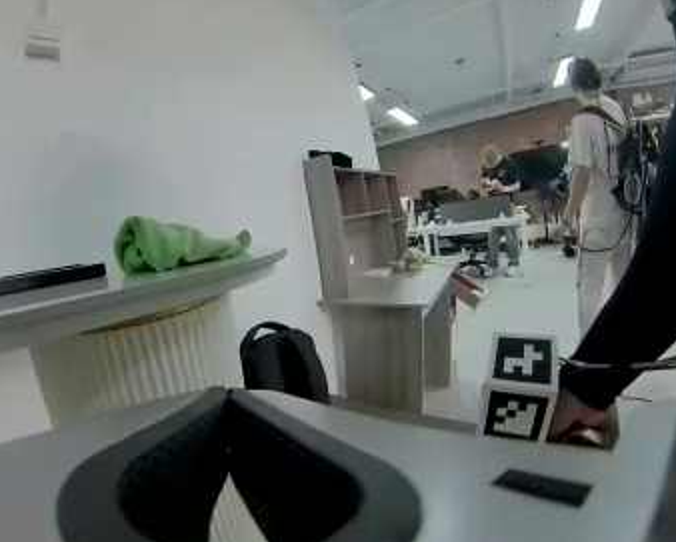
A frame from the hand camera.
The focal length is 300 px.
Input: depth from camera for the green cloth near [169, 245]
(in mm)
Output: approx. 239 millimetres
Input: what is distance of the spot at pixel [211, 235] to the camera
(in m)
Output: approx. 0.783 metres
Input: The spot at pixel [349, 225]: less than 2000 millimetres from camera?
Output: yes
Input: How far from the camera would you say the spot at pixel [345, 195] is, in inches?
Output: approx. 57.9 inches
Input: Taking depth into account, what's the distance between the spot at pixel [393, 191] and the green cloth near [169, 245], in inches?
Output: approx. 68.5 inches
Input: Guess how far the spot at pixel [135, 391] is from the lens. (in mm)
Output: approx. 230 millimetres
